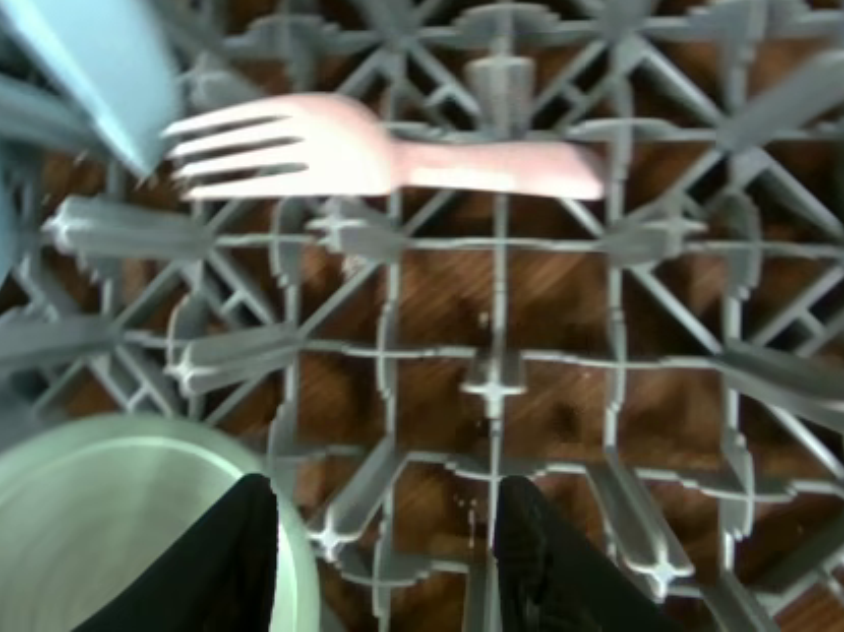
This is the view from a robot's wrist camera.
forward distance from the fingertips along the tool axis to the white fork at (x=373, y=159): 8 centimeters.
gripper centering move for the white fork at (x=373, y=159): 0 centimeters to the left; 3 centimeters up.
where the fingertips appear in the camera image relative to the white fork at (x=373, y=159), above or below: Below.
